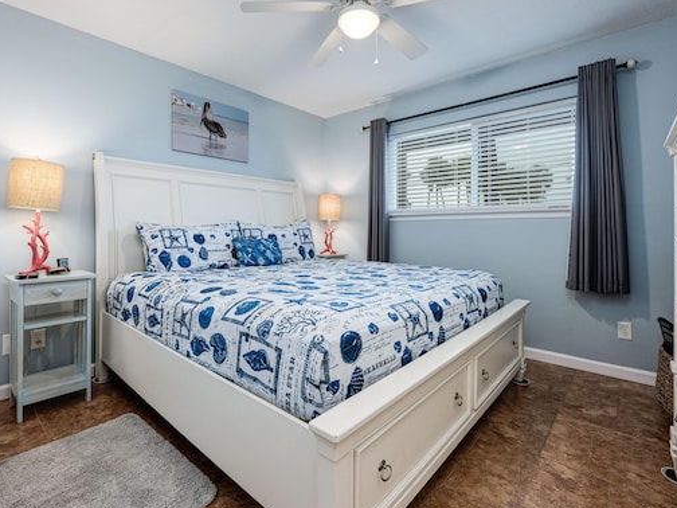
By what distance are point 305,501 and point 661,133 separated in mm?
3096

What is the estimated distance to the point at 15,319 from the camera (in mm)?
2004

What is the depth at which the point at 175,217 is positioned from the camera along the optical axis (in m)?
2.90

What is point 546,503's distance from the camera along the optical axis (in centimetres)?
149

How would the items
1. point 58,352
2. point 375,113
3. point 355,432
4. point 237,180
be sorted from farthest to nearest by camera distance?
point 375,113
point 237,180
point 58,352
point 355,432

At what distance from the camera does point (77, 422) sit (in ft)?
6.34

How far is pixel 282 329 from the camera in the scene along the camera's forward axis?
1.23m

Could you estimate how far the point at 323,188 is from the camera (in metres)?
4.46

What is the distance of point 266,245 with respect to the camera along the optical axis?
115 inches

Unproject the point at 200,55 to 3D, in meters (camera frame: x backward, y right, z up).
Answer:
(-2.82, -1.13, 1.62)

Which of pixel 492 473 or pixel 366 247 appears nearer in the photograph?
pixel 492 473

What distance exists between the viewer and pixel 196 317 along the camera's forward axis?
1567 millimetres

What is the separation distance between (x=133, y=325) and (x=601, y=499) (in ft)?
7.81

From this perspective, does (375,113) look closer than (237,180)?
No

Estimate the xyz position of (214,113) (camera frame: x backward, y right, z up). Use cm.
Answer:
(-327, -117, 132)

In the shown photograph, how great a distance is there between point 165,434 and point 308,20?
8.73ft

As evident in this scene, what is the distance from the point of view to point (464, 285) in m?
2.09

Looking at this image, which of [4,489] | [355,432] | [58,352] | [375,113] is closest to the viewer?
[355,432]

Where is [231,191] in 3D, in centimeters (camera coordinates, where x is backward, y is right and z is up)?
(-333, -102, 59)

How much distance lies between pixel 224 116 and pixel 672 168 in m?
3.49

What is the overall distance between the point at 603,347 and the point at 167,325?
9.87ft

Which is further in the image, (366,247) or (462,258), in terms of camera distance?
(366,247)

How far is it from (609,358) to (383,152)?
8.48 feet
